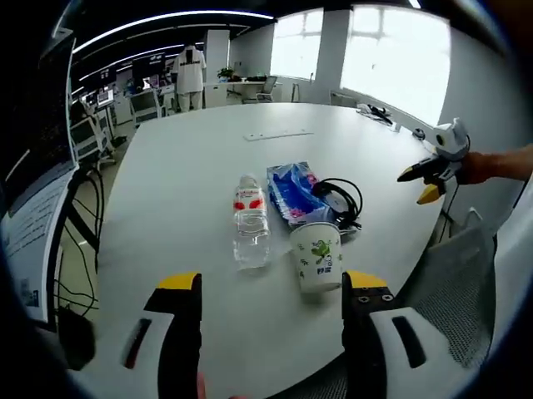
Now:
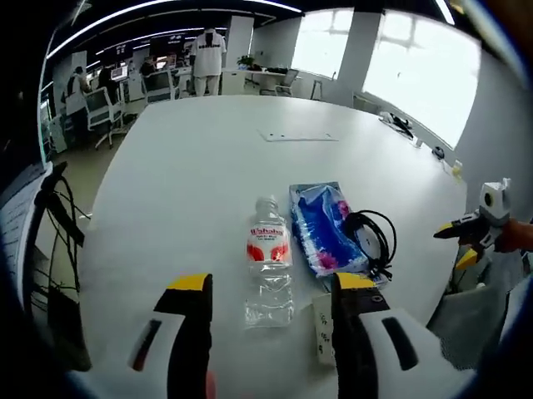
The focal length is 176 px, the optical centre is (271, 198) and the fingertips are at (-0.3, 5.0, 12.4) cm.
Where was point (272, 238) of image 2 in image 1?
[251, 196]
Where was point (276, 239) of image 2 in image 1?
[254, 197]
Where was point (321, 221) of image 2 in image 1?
[292, 188]
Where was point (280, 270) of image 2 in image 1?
[260, 221]
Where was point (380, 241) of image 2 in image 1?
[347, 201]
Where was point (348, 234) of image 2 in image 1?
[317, 198]
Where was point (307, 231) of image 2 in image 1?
[281, 197]
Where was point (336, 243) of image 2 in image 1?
[304, 201]
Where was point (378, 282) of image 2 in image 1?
[348, 231]
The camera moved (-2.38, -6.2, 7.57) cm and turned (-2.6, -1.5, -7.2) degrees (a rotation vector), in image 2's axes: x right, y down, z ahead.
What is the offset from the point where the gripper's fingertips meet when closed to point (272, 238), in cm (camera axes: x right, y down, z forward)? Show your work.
Same point in image 1: (251, 196)
Lens distortion: small
Without the rotation = (251, 196) rotated by (2.6, 1.5, 7.2) degrees = (257, 186)
Shift in y = 186 - 238 = -52 px
Pixels from centre = 186 - 198 = -12 px
Depth = (focal length * move down - pixels from centre * move ahead) / shift = (176 * (-6.2) - (-12) * 7.57) / (-52) = (-1091.2 - (-90.84)) / (-52) = -1000.36 / (-52) = 19.2 cm
Right of the camera = (x - centre x) * depth / focal length = (272 - 271) * 19.2 / 176 = 0.1 cm
Down from the camera = (y - centre y) * depth / focal length = (238 - 198) * 19.2 / 176 = 4.4 cm
From the fingertips = (right, down, depth) - fingertips = (0.1, 4.4, 19.2) - (-0.3, 5.0, 12.4) = (0.4, -0.6, 6.8) cm
Between the fingers? no
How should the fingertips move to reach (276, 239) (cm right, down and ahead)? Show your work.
Same point in image 1: (254, 197)
Lens distortion: small
Without the rotation = (254, 197) rotated by (2.6, 1.5, 7.2) degrees = (259, 187)
Shift in y = 187 - 239 = -52 px
Pixels from centre = 187 - 198 = -11 px
Depth = (focal length * move down - pixels from centre * move ahead) / shift = (176 * (-6.2) - (-11) * 7.57) / (-52) = (-1091.2 - (-83.27)) / (-52) = -1007.93 / (-52) = 19.4 cm
Right of the camera ≈ 0.6 cm
Down from the camera ≈ 4.7 cm
From the fingertips = (right, down, depth) - fingertips = (0.6, 4.7, 19.4) - (-0.3, 5.0, 12.4) = (0.9, -0.3, 7.0) cm
Between the fingers? no
